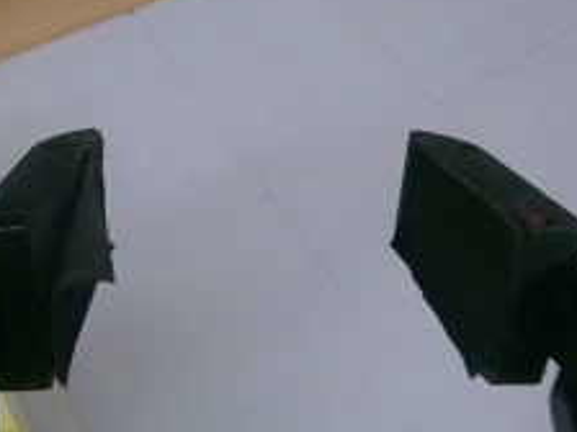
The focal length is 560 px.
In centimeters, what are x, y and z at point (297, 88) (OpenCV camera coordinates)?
(0.4, -7.5, 33.0)

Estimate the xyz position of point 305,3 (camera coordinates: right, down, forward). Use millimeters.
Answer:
(10, -137, 362)

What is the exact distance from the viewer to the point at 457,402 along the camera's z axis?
0.261 m

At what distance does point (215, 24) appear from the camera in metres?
0.343

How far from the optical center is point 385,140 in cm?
32.2

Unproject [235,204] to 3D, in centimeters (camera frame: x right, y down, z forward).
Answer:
(-2.8, -0.6, 28.9)

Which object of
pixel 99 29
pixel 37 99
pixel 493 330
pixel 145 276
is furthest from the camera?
pixel 99 29

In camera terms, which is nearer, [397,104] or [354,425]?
[354,425]

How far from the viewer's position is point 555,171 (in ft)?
1.084

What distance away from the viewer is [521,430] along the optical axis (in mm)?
261

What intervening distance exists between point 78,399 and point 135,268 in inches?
2.54

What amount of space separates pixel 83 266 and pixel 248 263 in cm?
19.2

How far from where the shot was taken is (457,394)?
26.3 centimetres

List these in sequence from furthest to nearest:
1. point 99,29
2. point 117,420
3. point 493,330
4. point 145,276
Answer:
point 99,29 > point 145,276 > point 117,420 > point 493,330

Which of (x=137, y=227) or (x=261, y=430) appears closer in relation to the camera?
(x=261, y=430)

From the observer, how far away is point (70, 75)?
0.310 metres

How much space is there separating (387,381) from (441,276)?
0.174 m

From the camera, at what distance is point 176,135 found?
0.302 m

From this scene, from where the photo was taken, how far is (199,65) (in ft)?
1.072

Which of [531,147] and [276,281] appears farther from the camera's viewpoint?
[531,147]

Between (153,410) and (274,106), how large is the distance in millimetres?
176

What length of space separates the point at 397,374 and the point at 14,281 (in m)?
0.218

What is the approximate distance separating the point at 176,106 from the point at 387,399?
0.188 m
